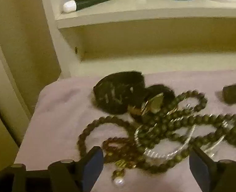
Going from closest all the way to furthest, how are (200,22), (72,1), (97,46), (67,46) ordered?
(72,1) → (67,46) → (200,22) → (97,46)

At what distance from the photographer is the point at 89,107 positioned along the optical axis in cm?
27.7

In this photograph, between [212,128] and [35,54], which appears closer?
[212,128]

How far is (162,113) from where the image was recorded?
0.787 feet

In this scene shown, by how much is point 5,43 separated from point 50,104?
205 mm

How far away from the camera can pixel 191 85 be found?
0.932 feet

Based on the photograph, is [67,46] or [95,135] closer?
[95,135]

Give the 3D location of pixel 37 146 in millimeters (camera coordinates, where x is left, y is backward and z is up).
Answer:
(92, -241, -56)

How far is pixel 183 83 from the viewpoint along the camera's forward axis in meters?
0.289

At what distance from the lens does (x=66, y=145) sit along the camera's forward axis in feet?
0.777

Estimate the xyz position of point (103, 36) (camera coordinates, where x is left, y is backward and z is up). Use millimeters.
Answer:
(27, -391, 104)

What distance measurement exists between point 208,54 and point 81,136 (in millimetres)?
245

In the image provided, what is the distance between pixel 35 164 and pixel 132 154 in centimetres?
10.3

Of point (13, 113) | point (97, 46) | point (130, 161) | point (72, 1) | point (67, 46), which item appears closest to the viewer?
point (130, 161)

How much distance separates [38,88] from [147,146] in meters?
0.349

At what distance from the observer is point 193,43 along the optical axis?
14.80 inches

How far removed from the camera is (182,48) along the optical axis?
0.373m

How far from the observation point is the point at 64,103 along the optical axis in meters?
0.290

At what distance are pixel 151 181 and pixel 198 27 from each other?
0.906 ft

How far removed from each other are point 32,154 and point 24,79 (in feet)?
0.888

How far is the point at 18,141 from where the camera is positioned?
532 millimetres

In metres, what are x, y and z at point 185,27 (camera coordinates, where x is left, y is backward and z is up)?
(-0.112, -0.363, 0.116)
